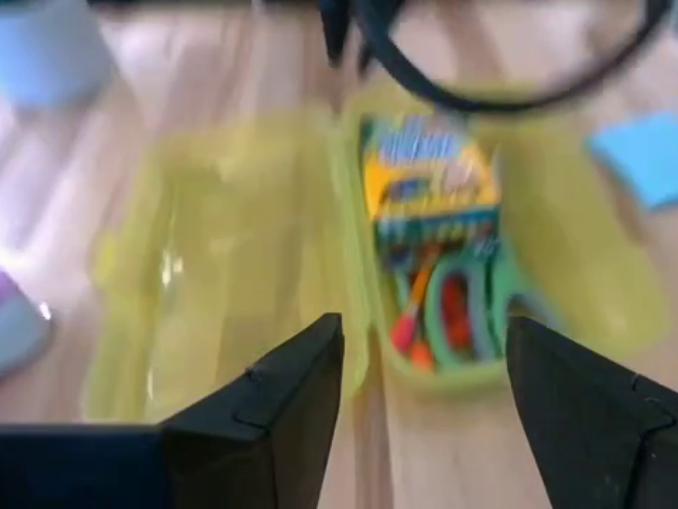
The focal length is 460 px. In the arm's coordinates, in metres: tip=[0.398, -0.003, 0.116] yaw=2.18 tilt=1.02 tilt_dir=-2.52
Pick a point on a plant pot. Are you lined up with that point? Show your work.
Plant pot: pixel (31, 41)
Where the gripper would land if lowered vertically: (422, 473)
Gap right in the image ≈ -0.286 m
Gap up in the image ≈ 0.294 m
Image right, in the arm's axes = (cos(yaw), sin(yaw)) = (cos(2.18), sin(2.18)) = (-0.572, 0.820)
Image up, in the arm's axes = (-sin(yaw), cos(yaw)) = (-0.820, -0.572)
Move = gap right × image right + gap up × image up = -0.286 × (-0.572, 0.820) + 0.294 × (-0.820, -0.572) = (-0.077, -0.403) m
New position = tip + move = (0.398, -0.003) + (-0.077, -0.403) = (0.321, -0.406) m
Length of the move = √((-0.077)² + (-0.403)²) = 0.410 m
Lined up (within 0.02 m)? 0.410 ≥ 0.02, so no
